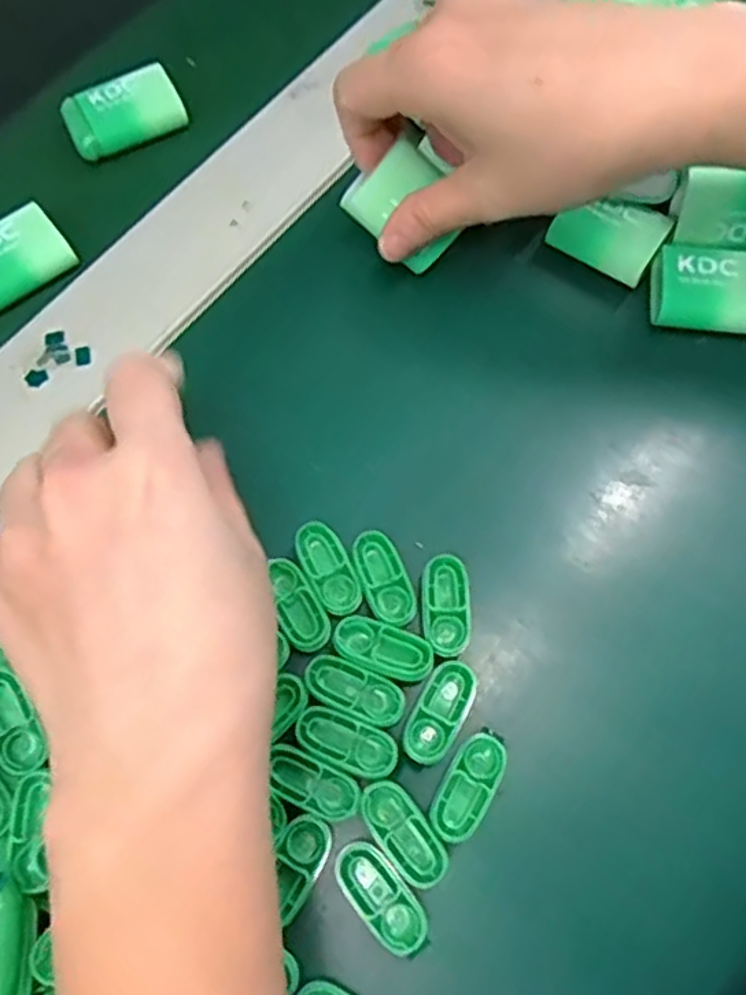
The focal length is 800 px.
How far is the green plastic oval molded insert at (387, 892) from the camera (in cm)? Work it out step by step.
Edge pixels: (342, 848), (419, 951)
True size ≈ 3.9 cm
Size in pixels = √((419 - 342)² + (951 - 848)²) = 129 px
Depth = focal length × true size / size in pixels = 800 × 3.9 / 129 = 24.2 cm
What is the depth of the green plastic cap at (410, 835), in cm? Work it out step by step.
Edge pixels: (366, 786), (438, 882)
True size ≈ 3.8 cm
Size in pixels = √((438 - 366)² + (882 - 786)²) = 120 px
Depth = focal length × true size / size in pixels = 800 × 3.8 / 120 = 25.3 cm
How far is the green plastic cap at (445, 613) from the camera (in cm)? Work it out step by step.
Edge pixels: (446, 554), (445, 659)
True size ≈ 3.6 cm
Size in pixels = √((446 - 445)² + (659 - 554)²) = 105 px
Depth = focal length × true size / size in pixels = 800 × 3.6 / 105 = 27.4 cm
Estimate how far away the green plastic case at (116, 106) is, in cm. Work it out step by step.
Edge pixels: (69, 135), (178, 92)
True size ≈ 5.3 cm
Size in pixels = √((178 - 69)² + (135 - 92)²) = 117 px
Depth = focal length × true size / size in pixels = 800 × 5.3 / 117 = 36.2 cm
